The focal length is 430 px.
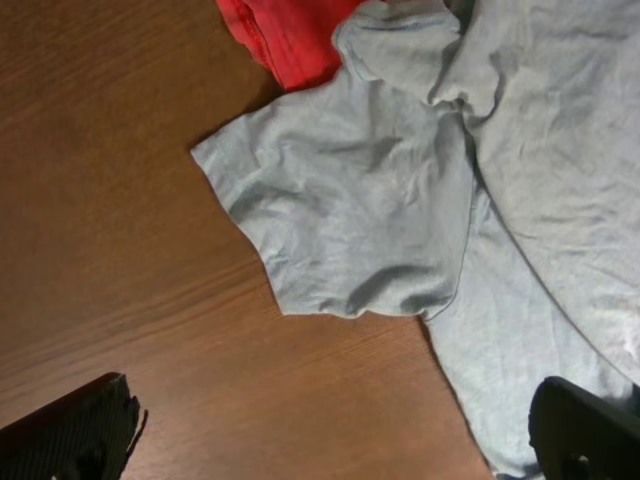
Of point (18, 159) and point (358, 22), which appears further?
point (18, 159)

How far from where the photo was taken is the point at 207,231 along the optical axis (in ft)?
1.029

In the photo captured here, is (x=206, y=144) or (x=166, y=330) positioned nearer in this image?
(x=206, y=144)

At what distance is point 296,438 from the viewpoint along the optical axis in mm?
365

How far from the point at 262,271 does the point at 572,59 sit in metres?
0.249

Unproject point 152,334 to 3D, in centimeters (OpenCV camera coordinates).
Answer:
(-12.9, 7.3, 33.7)

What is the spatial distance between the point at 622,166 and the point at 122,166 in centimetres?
34.3

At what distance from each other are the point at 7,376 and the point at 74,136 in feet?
0.667

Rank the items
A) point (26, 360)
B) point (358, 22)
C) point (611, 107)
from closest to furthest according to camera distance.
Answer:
point (358, 22) → point (611, 107) → point (26, 360)

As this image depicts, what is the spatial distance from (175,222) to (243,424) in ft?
0.584

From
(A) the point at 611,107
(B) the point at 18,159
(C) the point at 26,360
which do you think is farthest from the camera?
(C) the point at 26,360

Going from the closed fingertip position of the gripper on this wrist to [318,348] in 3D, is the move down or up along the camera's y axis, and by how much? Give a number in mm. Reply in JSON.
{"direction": "down", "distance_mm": 51}

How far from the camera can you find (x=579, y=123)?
10.83 inches

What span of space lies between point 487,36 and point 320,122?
109 mm

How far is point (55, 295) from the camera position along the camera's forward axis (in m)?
0.329

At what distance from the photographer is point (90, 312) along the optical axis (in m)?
0.332

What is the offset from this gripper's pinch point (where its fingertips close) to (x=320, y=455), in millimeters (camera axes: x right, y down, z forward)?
(-2, 150, 275)

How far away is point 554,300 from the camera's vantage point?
0.320 meters

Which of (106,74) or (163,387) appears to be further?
(163,387)

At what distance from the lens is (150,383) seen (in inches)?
13.77

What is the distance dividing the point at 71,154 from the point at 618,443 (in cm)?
33.2

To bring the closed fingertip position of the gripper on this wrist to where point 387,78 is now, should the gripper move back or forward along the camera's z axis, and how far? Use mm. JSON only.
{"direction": "forward", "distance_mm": 138}

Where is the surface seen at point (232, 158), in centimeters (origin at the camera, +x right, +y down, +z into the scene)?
(-5.9, -5.5, 29.4)

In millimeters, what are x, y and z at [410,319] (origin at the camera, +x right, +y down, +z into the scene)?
(70, 62, 334)

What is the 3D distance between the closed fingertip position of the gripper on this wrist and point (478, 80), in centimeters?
20.0

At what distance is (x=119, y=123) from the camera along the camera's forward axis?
29.4 cm

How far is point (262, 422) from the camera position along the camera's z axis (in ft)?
1.182
